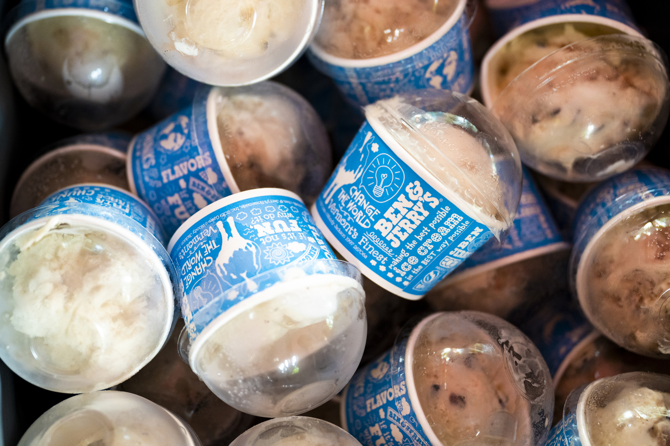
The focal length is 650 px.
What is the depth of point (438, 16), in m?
0.334
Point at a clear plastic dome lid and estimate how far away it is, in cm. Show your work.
Location: (108, 422)
Edges: (33, 422), (190, 428)
Size in pixels = √((190 - 33)² + (428 - 422)²) = 157 px
Real size ≈ 6.9 cm
Depth = focal length · real size / size in pixels = 650 · 6.9 / 157 = 28.6 cm
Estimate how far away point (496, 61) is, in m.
0.378
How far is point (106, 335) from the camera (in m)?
0.275
